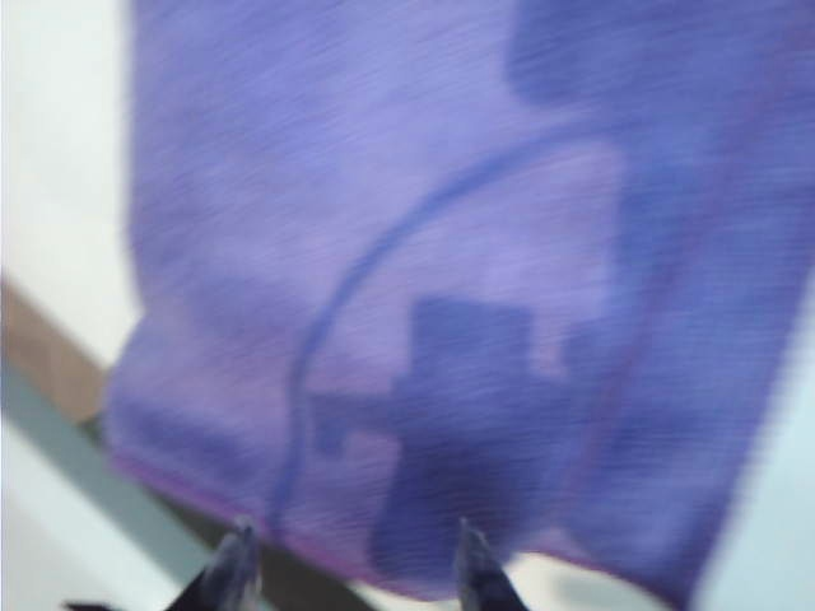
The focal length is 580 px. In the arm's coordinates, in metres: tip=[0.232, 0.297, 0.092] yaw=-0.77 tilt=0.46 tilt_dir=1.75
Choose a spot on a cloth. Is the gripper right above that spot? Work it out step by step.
Cloth: pixel (446, 255)
Spot straight below the gripper: (457, 404)
Error right in the image: about -0.005 m
Error up in the image: about 0.037 m
Image right, in the arm's axes = (cos(yaw), sin(yaw)) = (cos(-0.77), sin(-0.77)) = (0.718, -0.696)
Image up, in the arm's axes = (-sin(yaw), cos(yaw)) = (0.696, 0.718)
Move = error right * image right + error up * image up = -0.005 * (0.718, -0.696) + 0.037 * (0.696, 0.718) = (0.022, 0.030) m
Target = tip + move = (0.232, 0.297) + (0.022, 0.030) = (0.254, 0.327) m
Distance to move = sqrt(0.022^2 + 0.030^2) = 0.037 m
Lined up (within 0.02 m)? 0.037 >= 0.02, so no
